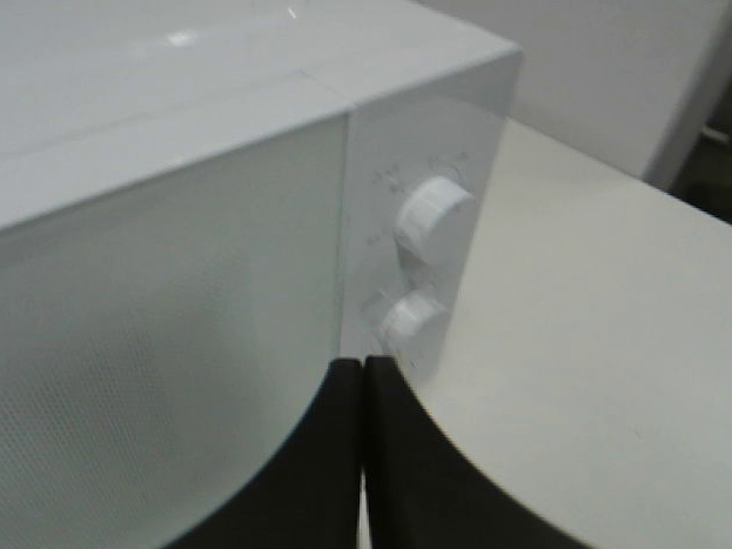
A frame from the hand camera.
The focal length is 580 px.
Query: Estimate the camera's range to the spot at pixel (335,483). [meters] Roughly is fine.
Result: Approximately 0.08 m.
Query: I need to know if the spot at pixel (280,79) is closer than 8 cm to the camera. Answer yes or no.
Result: No.
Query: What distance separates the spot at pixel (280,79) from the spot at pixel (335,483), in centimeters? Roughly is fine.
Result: roughly 15 cm
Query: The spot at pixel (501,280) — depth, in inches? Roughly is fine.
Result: I'd estimate 19 in.
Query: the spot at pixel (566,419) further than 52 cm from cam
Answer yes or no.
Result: No.
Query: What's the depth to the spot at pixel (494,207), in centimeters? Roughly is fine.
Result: 57 cm.
